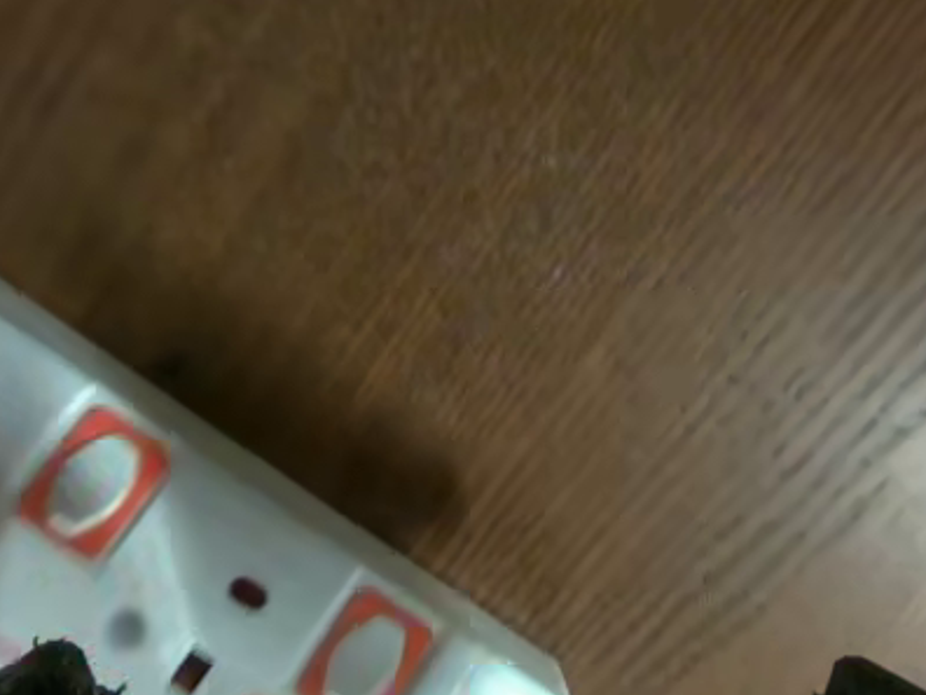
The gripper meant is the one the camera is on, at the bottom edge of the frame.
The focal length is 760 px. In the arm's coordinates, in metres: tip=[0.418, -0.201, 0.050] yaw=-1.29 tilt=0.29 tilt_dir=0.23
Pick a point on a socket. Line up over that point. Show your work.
Socket: pixel (73, 518)
Spot straight below the gripper: (460, 546)
Error right in the image ≈ -0.063 m
Error up in the image ≈ 0.012 m
Image right, in the arm's axes = (cos(yaw), sin(yaw)) = (cos(-1.29), sin(-1.29)) = (0.277, -0.961)
Image up, in the arm's axes = (-sin(yaw), cos(yaw)) = (0.961, 0.277)
Move = error right × image right + error up × image up = -0.063 × (0.277, -0.961) + 0.012 × (0.961, 0.277) = (-0.006, 0.064) m
New position = tip + move = (0.418, -0.201) + (-0.006, 0.064) = (0.412, -0.137) m
Distance to move = √((-0.006)² + 0.064²) = 0.064 m
Lined up before moving (within 0.02 m)? 0.064 ≥ 0.02, so no
